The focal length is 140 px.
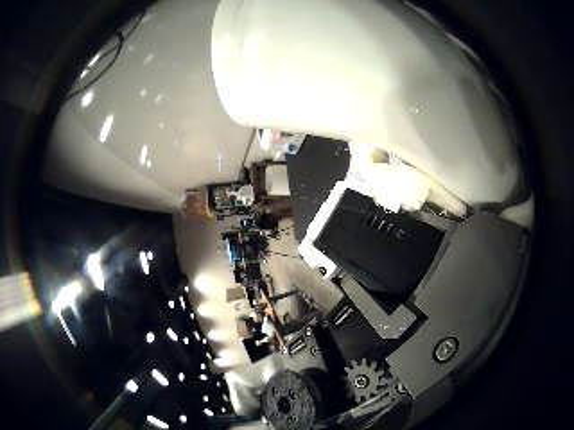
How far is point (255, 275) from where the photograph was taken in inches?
206.51

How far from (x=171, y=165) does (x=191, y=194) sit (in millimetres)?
916

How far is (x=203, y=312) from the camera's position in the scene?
478.2 cm

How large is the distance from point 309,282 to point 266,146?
233.9cm

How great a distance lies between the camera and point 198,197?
208.0 centimetres

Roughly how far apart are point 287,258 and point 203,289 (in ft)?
16.148

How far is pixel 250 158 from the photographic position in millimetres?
1463

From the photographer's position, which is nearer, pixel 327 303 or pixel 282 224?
pixel 327 303

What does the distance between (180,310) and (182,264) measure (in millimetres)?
2108

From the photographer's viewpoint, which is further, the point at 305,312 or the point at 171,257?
the point at 171,257

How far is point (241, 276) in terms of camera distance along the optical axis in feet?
18.296

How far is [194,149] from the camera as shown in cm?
108.1

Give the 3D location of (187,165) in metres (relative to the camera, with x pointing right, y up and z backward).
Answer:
(-1.156, 0.556, -1.346)

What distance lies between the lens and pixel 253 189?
141.3 centimetres

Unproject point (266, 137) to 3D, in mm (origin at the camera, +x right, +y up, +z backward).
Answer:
(-85, 344, -567)

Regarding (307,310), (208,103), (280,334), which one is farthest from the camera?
(307,310)

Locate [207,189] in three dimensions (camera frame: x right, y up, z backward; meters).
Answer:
(-1.335, 0.403, -2.125)

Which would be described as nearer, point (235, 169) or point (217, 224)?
point (235, 169)

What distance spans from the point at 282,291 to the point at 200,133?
158.20 inches

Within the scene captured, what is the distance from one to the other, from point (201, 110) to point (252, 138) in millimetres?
510

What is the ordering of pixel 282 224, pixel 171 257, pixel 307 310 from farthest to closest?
pixel 171 257 → pixel 282 224 → pixel 307 310

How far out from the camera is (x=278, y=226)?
11.064ft

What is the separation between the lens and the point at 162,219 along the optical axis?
4553mm
